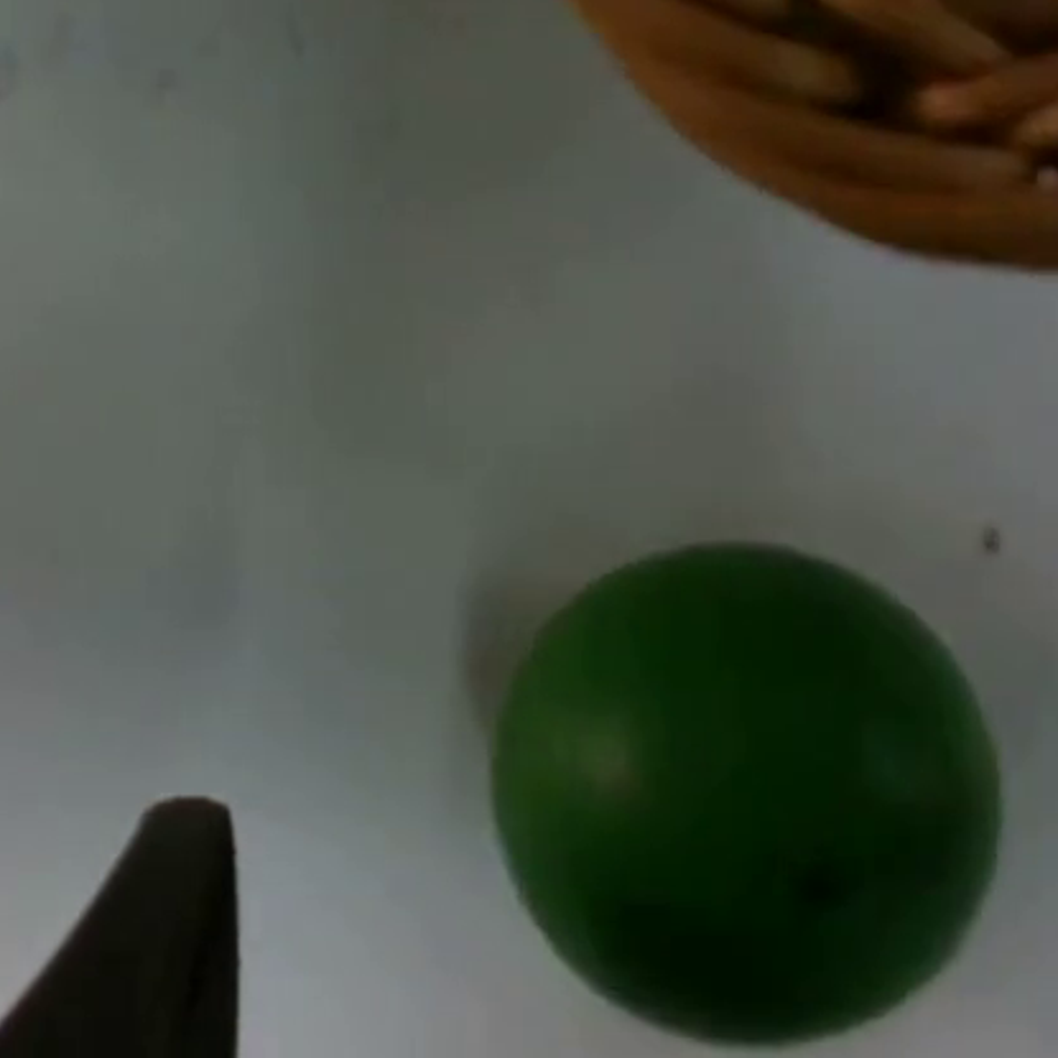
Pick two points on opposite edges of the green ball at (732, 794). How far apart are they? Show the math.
True span: about 4.3 cm
Endpoints: (493, 794), (1000, 794)
Span in the image = 1000 - 493 = 507 px
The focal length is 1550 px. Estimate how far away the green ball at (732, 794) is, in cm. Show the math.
Distance from the camera = focal length * true span / span in the image = 1550 * 4.3 / 507 = 13.1 cm
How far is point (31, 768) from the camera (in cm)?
16.1
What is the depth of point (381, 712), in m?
0.163
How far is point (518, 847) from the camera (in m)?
0.137
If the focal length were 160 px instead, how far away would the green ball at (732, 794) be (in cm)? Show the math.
Distance from the camera = focal length * true span / span in the image = 160 * 4.3 / 507 = 1.4 cm
